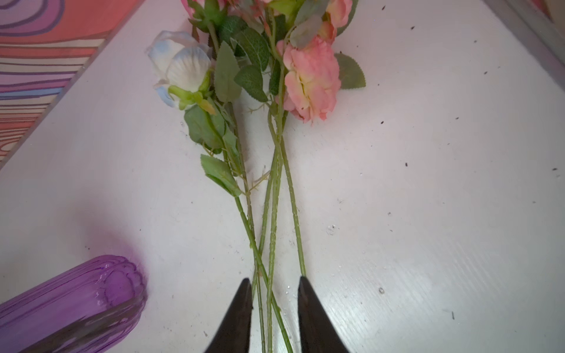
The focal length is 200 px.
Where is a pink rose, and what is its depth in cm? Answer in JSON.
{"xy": [312, 82], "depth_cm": 16.0}
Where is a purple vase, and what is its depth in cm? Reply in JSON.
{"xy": [79, 313], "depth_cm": 20.4}
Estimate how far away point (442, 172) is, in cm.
18.4
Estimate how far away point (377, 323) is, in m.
0.198
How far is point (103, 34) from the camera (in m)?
0.320
